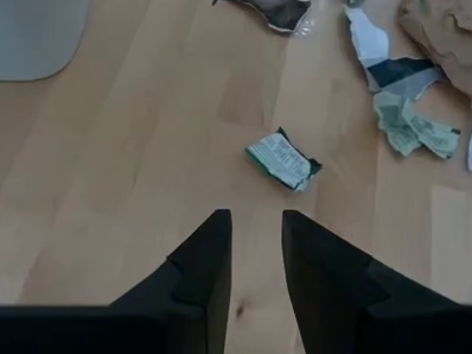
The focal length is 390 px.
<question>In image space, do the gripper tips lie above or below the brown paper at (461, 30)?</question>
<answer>Below.</answer>
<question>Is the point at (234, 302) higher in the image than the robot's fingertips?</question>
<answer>No.</answer>
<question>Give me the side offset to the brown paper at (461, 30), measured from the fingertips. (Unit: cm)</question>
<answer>Right: 20.9 cm.</answer>
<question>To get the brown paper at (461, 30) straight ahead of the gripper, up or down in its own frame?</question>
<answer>Up.</answer>
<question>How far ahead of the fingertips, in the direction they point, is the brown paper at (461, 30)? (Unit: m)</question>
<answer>Around 0.280 m.</answer>
